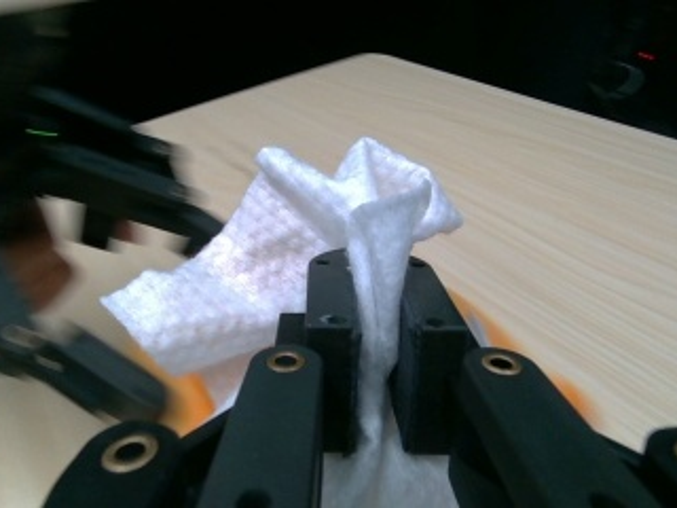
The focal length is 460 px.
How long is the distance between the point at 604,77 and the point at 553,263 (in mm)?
1590

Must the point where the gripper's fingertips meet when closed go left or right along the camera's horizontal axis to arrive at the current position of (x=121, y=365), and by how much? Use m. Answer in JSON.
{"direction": "left", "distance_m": 0.057}

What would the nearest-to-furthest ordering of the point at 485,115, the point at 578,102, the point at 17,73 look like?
the point at 17,73 < the point at 485,115 < the point at 578,102

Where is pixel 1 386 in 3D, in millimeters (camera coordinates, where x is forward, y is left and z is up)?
(247, 188, -74)

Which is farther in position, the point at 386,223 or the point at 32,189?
the point at 32,189

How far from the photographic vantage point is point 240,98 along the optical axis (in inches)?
22.37

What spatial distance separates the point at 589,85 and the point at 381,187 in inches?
66.10

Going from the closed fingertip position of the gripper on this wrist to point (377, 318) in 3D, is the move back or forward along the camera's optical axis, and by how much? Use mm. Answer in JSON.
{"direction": "back", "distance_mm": 26}

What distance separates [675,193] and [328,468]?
0.413 m

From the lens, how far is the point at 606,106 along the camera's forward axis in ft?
5.330

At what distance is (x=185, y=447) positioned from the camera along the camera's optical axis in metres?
0.061

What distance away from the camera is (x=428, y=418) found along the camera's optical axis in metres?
0.076

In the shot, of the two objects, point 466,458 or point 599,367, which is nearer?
point 466,458

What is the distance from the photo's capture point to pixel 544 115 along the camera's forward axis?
19.78 inches

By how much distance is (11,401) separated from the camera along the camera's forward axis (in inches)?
9.43

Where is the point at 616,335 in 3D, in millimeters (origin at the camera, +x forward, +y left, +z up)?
(267, -158, -46)

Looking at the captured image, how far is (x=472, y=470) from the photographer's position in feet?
0.218

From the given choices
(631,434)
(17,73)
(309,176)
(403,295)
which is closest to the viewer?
(403,295)

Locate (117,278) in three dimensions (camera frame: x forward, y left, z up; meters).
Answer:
(0.316, 0.156, -0.017)

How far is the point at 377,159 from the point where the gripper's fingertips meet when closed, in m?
0.037

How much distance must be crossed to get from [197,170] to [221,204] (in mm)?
69

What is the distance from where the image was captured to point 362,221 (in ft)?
0.286

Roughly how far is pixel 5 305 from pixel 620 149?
48.9 centimetres

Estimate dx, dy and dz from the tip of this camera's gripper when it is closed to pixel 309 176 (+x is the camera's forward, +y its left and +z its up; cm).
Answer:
(0.7, 1.1, 2.7)

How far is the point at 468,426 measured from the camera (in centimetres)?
6.8

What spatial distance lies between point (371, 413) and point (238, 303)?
0.047 metres

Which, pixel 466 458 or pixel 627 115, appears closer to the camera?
pixel 466 458
